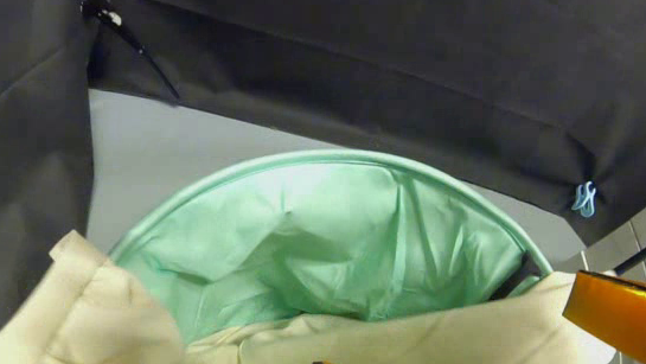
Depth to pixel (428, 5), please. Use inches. ~27.4 inches
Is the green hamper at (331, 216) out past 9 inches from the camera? yes
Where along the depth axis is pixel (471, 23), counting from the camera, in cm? ~71.8 centimeters
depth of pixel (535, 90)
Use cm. ~84.0 centimeters
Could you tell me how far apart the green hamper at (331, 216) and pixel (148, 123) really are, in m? ~0.653 meters
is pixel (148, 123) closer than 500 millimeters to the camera no
